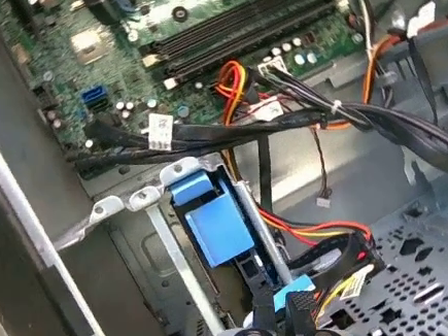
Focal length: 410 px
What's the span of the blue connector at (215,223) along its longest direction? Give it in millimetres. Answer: approximately 40 mm
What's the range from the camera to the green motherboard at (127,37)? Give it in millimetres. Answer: approximately 297 mm
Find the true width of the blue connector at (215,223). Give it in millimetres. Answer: approximately 22 mm
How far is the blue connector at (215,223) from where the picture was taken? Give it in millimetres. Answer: approximately 173 mm
